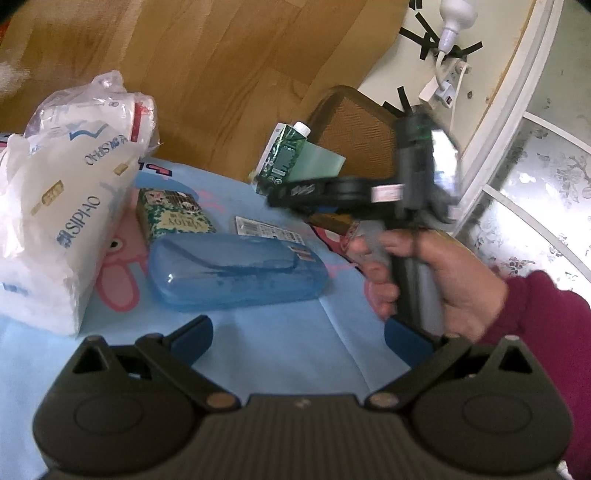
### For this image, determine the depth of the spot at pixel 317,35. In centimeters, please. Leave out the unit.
34.4

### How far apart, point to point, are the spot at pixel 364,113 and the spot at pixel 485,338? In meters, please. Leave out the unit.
0.433

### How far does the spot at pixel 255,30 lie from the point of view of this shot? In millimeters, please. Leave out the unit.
314

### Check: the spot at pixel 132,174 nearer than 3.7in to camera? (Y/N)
N

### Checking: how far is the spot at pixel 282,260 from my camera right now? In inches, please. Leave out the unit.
8.1

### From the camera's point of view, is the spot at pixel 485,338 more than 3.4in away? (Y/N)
Y

